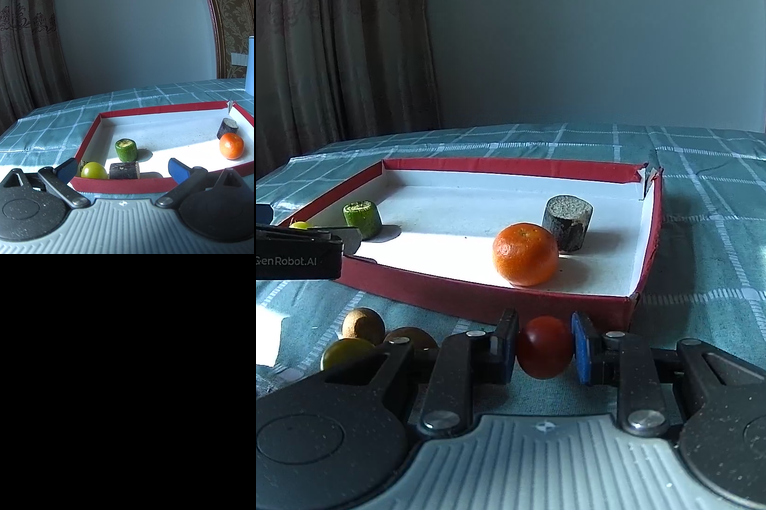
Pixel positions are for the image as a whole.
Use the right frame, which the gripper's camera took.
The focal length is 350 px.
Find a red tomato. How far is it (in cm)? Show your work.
Position in the image: (545, 346)
Edge pixels: (545, 315), (545, 379)
Span in pixels = 379 - 315 = 64 px
Actual span ≈ 2.3 cm
Distance from the camera = focal length × actual span / span in pixels = 350 × 2.3 / 64 = 12.6 cm
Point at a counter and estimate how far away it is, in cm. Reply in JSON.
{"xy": [758, 245], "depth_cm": 24.6}
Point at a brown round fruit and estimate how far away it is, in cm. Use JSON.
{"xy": [363, 327], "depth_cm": 15.5}
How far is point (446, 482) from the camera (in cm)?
4.2
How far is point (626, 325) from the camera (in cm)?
16.9
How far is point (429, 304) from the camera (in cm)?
20.5
